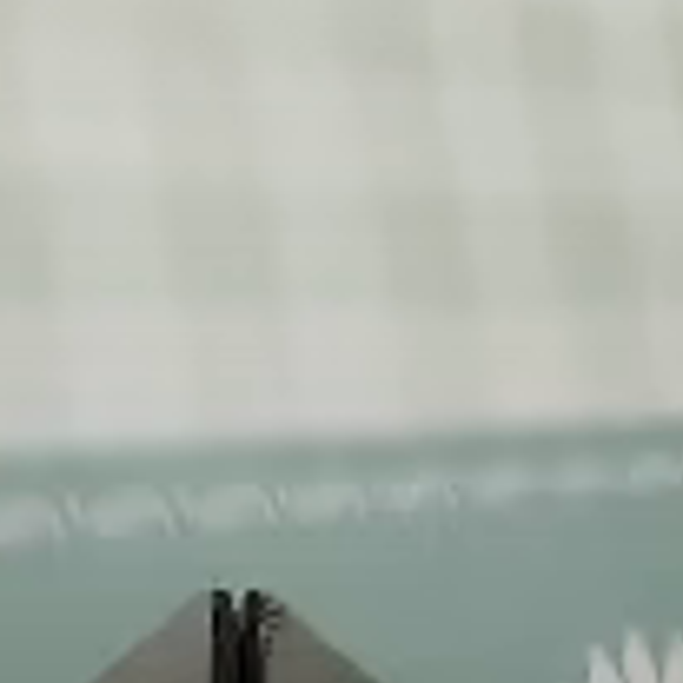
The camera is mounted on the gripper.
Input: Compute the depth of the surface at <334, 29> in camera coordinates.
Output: 55.1 cm
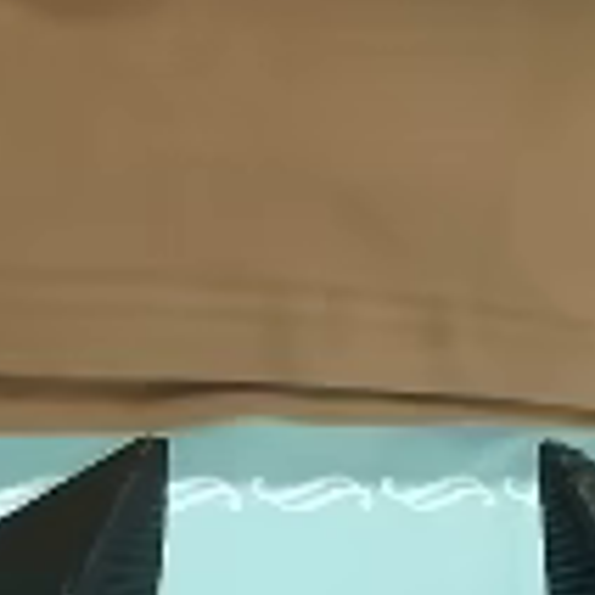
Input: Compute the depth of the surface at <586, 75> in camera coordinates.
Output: 36.6 cm
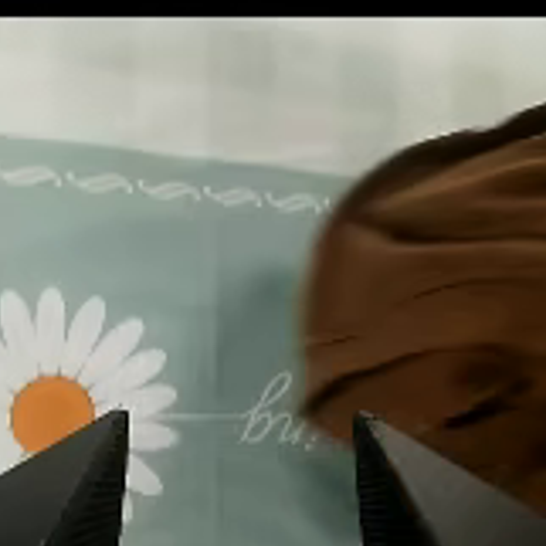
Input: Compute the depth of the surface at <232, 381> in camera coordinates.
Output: 40.7 cm
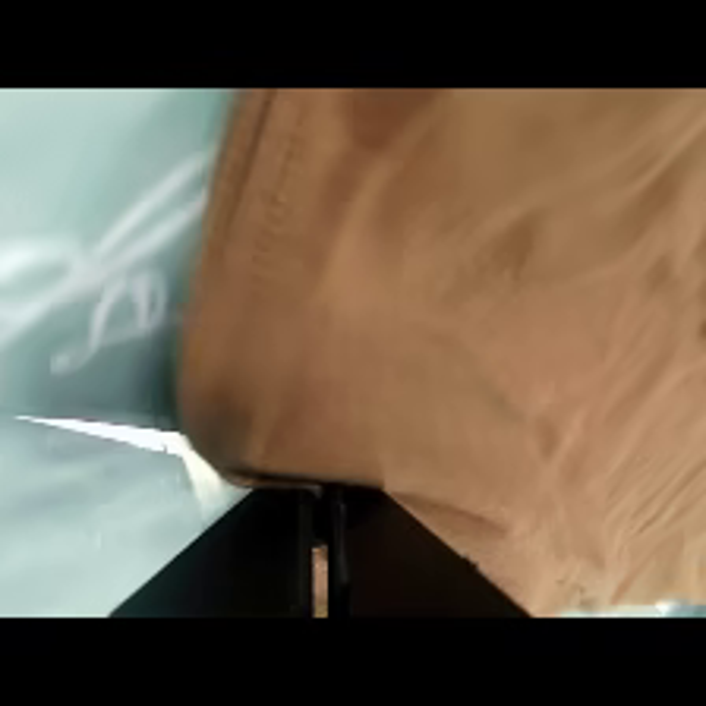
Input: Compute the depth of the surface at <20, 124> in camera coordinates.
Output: 10.2 cm
